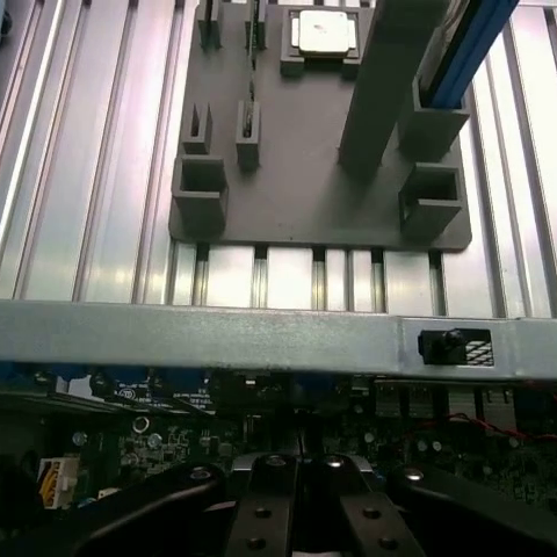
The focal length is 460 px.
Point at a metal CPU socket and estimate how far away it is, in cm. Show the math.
Pixel: (319, 31)
Edges: (291, 33), (355, 33)
Span in pixels = 355 - 291 = 64 px
Real span ≈ 5.0 cm
Distance from the camera = focal length · real span / span in pixels = 460 · 5.0 / 64 = 35.9 cm
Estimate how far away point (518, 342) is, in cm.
12.1
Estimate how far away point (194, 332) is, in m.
0.12
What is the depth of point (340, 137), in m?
0.34
